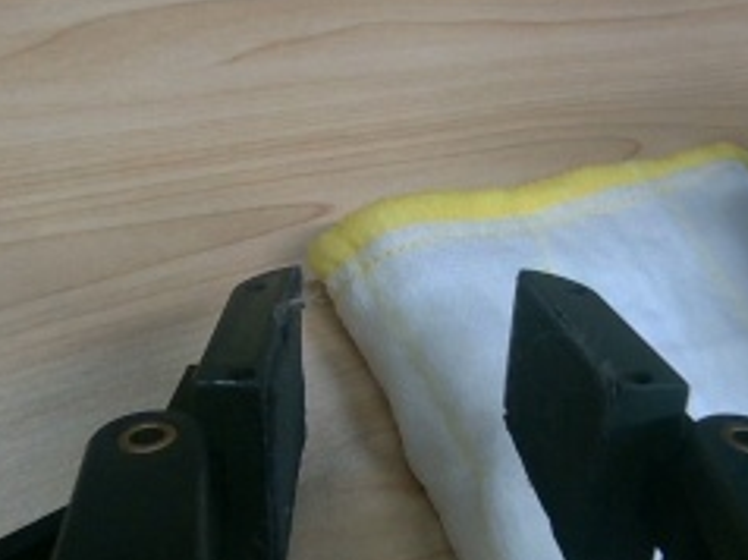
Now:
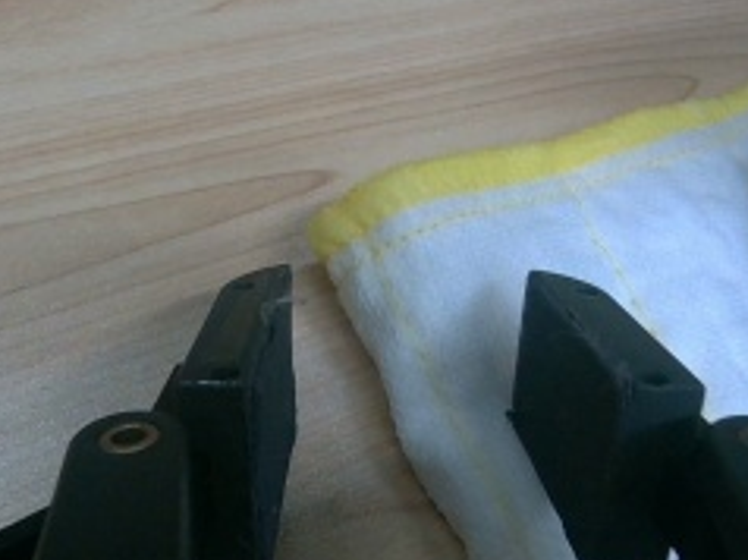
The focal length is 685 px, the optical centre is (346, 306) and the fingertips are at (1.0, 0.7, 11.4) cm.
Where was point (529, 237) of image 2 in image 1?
[495, 260]
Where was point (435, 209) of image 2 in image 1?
[413, 231]
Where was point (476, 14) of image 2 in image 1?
[455, 76]
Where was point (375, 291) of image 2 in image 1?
[368, 299]
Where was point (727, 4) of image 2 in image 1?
[668, 80]
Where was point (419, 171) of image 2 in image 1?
[400, 202]
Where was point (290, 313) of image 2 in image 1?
[301, 315]
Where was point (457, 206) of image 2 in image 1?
[432, 230]
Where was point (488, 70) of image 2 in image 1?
[465, 126]
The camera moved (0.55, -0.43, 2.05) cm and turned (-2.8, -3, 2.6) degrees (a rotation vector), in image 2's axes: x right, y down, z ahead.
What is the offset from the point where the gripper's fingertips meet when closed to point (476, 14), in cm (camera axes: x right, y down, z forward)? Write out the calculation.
In image 1: (455, 76)
Lens distortion: small
Without the rotation = (455, 76) rotated by (2.8, 3, -2.6) degrees = (483, 30)
Shift in y = 30 − 14 = 16 px
Pixels from centre = 30 − 306 = -276 px
Depth = (focal length × move down − pixels from centre × move ahead) / shift = (685 × (-0.43) − (-276) × 2.05) / 16 = (-294.55 − (-565.8)) / 16 = 271.25 / 16 = 17.0 cm
Right of the camera = (x − centre x) × depth / focal length = (476 − 346) × 17.0 / 685 = 3.2 cm
Down from the camera = (y − centre y) × depth / focal length = (14 − 306) × 17.0 / 685 = -7.2 cm
Offset = (right, down, depth) − fingertips = (3.2, -7.2, 17.0) − (1.0, 0.7, 11.4) = (2.2, -7.9, 5.6) cm
Between the fingers? no
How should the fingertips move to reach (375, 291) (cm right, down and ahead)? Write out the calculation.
In image 1: (368, 299)
Lens distortion: small
Without the rotation = (368, 299) rotated by (2.8, 3, -2.6) degrees = (403, 264)
Shift in x = 403 − 375 = 28 px
Pixels from centre = 403 − 346 = 57 px
Depth = (focal length × move right − pixels from centre × move ahead) / shift = (685 × 0.55 − 57 × 2.05) / 28 = (376.75 − 116.85) / 28 = 259.9 / 28 = 9.3 cm
Right of the camera = (x − centre x) × depth / focal length = (375 − 346) × 9.3 / 685 = 0.4 cm
Down from the camera = (y − centre y) × depth / focal length = (291 − 306) × 9.3 / 685 = -0.2 cm
Offset = (right, down, depth) − fingertips = (0.4, -0.2, 9.3) − (1.0, 0.7, 11.4) = (-0.6, -0.9, -2.1) cm
Between the fingers? maybe
